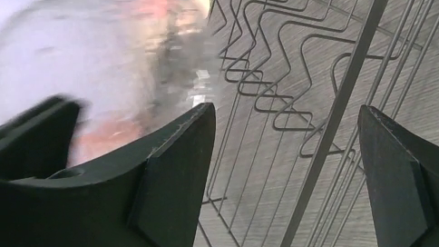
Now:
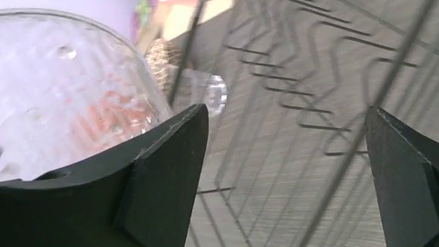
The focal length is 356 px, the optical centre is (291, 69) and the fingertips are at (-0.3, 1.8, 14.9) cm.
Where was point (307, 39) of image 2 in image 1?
[281, 41]
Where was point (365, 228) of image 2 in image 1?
[354, 228]
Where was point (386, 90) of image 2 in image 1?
[355, 84]
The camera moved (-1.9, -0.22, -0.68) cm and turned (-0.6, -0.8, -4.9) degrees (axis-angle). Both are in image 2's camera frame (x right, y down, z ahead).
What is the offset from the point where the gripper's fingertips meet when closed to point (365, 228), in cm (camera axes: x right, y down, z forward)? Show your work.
Match in image 1: (354, 228)
Lens distortion: small
Without the rotation = (354, 228) rotated by (0.6, 0.8, 4.9) degrees = (345, 229)
Disparity in x = 345 − 365 = -20 px
Pixels from centre = 345 − 291 = 54 px
Depth = (focal length × move right − pixels from centre × move ahead) / disparity = (356 × (-1.9) − 54 × (-0.68)) / (-20) = (-676.4 − (-36.72)) / (-20) = -639.68 / (-20) = 32.0 cm
Right of the camera = (x − centre x) × depth / focal length = (365 − 291) × 32.0 / 356 = 6.7 cm
Down from the camera = (y − centre y) × depth / focal length = (228 − 69) × 32.0 / 356 = 14.3 cm
From the fingertips = (right, down, depth) − fingertips = (6.7, 14.3, 32.0) − (-0.3, 1.8, 14.9) = (7.0, 12.5, 17.1) cm
Between the fingers? no
